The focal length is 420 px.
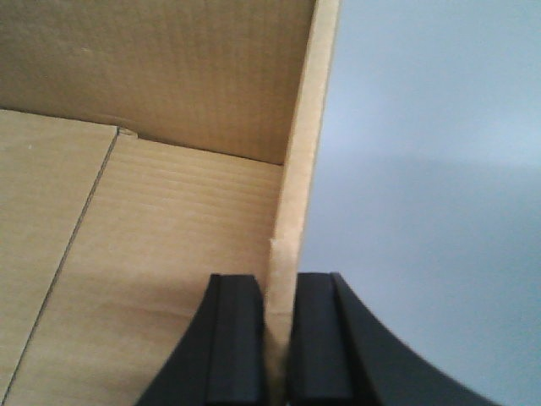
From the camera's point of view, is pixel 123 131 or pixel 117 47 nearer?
pixel 117 47

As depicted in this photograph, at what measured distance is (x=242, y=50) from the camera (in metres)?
0.21

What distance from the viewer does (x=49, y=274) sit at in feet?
0.94

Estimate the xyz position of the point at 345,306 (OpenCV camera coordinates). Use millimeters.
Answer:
(16, 25, 90)

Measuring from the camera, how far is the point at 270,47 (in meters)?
0.20

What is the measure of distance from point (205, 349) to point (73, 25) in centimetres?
20.4

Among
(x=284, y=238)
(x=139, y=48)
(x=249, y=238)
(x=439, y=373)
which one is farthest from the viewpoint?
(x=249, y=238)

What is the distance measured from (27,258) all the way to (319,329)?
271 millimetres

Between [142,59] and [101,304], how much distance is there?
0.16m

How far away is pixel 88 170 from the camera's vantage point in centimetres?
31.6

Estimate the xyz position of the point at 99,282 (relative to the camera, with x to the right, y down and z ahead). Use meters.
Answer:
(-0.116, 0.064, 0.286)

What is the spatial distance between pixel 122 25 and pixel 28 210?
0.546 ft

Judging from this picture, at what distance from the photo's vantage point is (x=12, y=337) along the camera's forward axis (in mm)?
270

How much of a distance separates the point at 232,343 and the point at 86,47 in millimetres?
220

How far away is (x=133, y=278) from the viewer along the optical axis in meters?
0.29

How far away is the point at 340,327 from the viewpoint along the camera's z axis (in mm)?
88

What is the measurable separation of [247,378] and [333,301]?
0.03 m

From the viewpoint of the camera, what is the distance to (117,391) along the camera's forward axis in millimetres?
258

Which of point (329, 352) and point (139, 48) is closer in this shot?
point (329, 352)

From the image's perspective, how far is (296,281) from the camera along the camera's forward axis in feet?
0.31

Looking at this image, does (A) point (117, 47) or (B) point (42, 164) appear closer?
(A) point (117, 47)

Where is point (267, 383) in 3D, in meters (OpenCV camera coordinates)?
(0.000, 0.040, 0.085)

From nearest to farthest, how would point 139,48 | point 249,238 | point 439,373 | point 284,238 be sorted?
point 439,373
point 284,238
point 139,48
point 249,238
